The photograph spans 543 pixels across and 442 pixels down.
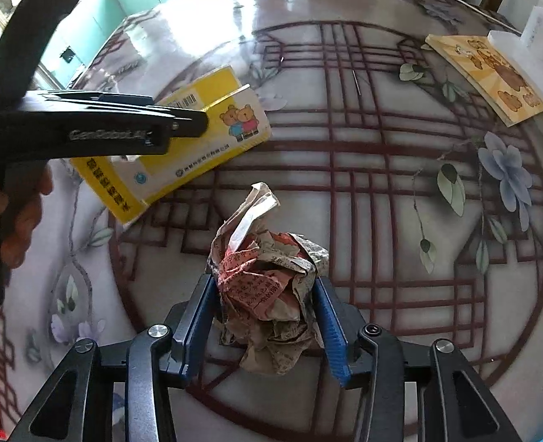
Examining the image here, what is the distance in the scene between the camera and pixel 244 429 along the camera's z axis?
0.129m

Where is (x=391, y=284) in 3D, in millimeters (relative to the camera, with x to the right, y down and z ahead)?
(77, 41, 149)

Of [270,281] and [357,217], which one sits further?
[357,217]

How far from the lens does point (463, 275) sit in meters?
0.141

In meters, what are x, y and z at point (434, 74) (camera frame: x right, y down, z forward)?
(0.177, -0.154, 0.202)

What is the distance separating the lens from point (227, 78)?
18.8cm

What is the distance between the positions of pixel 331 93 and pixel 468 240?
0.168 metres

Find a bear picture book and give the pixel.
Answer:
(490, 74)

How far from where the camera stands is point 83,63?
138.6 cm

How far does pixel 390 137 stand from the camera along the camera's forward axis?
0.604 feet

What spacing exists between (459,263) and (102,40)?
2690 mm

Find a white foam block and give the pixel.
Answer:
[540, 74]

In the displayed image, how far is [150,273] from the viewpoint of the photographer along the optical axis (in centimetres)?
17.6

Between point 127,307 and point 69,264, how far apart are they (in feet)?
0.293

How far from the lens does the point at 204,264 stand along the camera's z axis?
17.2cm

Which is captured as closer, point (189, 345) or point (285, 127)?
point (189, 345)

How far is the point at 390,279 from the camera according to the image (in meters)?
0.150

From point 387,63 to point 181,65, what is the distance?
237 millimetres

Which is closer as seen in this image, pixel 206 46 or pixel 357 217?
pixel 357 217
